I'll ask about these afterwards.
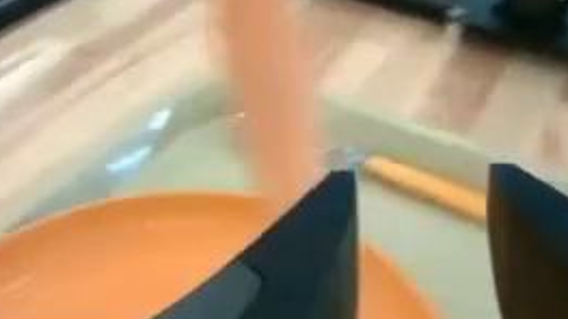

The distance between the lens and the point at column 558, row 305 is 0.076m.
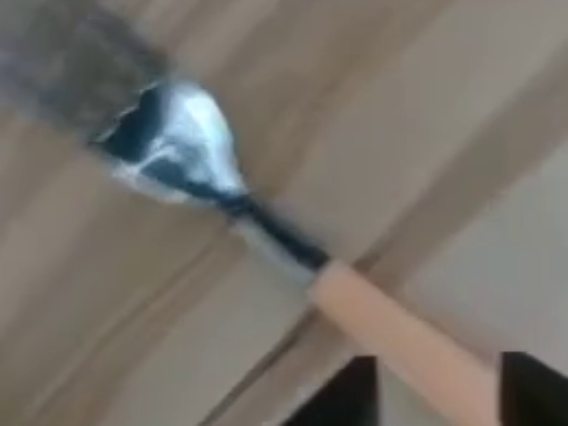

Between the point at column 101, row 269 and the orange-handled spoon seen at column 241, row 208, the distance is 0.034m.
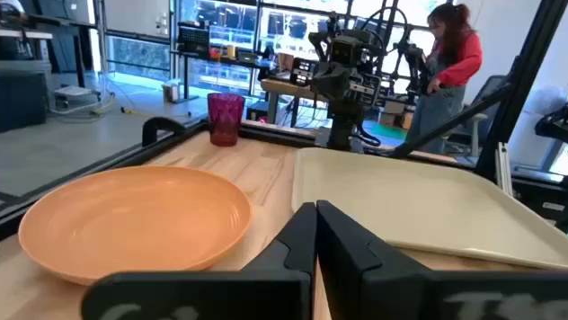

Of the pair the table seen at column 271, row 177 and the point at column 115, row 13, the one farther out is the point at column 115, row 13.
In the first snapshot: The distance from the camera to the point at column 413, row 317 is 0.323m.
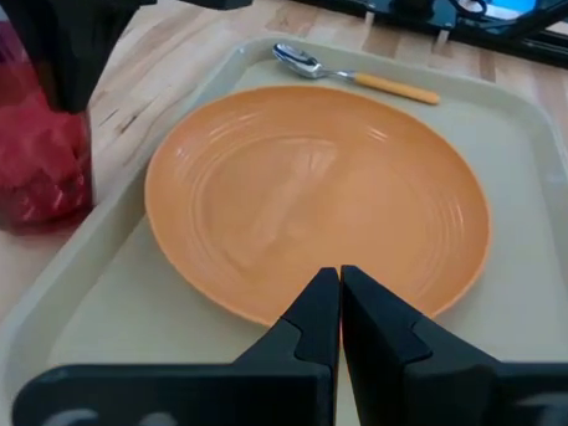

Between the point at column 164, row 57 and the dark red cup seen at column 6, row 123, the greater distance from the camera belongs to the point at column 164, row 57.
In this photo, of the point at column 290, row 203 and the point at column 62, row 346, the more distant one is the point at column 290, row 203.
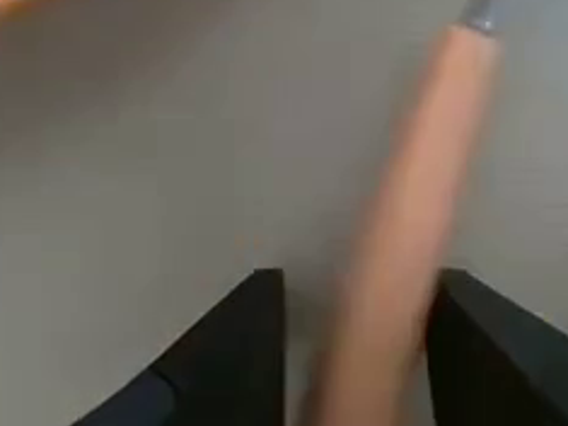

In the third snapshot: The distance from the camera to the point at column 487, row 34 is 3.425m.
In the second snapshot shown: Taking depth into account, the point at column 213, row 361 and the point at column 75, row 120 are 0.062m apart.
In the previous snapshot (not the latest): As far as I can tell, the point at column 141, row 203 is 0.294m from the camera.
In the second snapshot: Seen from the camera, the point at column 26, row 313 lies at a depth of 0.163m.
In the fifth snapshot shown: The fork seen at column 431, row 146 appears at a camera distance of 0.104m.
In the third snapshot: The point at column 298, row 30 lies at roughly 3.885m from the camera.
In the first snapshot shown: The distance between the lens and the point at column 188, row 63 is 0.519m.
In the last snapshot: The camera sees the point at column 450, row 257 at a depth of 0.111m.
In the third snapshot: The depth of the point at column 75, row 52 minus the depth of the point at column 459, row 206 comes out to 3.280m.
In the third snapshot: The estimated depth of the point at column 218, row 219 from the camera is 0.401m.
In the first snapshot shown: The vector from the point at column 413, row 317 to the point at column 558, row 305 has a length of 0.255m.
